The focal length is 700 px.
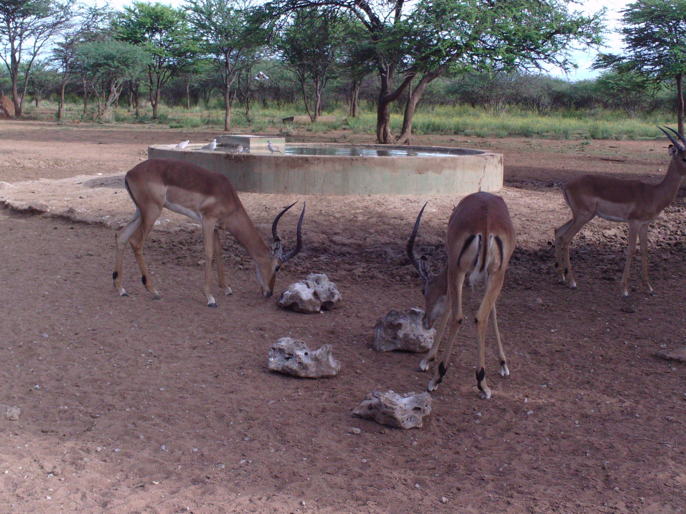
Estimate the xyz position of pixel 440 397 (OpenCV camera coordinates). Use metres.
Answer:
(0.61, 0.88, 4.32)

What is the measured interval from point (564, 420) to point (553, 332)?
1.65 meters

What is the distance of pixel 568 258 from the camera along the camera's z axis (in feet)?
22.5

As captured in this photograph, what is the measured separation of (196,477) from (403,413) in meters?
1.16

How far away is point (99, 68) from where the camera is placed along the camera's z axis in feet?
107

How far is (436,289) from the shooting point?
16.0 feet

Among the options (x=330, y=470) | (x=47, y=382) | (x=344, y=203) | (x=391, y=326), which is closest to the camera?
(x=330, y=470)

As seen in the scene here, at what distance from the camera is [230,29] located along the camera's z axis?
29110mm

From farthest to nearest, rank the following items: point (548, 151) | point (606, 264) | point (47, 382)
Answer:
1. point (548, 151)
2. point (606, 264)
3. point (47, 382)

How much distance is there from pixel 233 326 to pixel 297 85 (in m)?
45.4

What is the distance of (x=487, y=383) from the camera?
4547 millimetres

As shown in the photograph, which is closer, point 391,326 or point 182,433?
point 182,433

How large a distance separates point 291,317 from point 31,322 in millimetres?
1990

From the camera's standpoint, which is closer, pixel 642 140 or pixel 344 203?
pixel 344 203

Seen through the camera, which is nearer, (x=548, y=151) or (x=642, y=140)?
(x=548, y=151)

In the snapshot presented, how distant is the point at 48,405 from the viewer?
402 cm

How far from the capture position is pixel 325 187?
9356mm

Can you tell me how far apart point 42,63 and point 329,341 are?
39659 mm

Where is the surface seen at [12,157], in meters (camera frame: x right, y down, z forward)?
(-7.30, -2.20, 15.73)

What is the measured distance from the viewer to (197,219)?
639 cm

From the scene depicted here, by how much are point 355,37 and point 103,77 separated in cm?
1847

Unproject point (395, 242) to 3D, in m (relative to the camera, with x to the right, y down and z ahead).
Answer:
(0.61, -0.17, 7.92)

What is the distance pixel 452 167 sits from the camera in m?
9.64
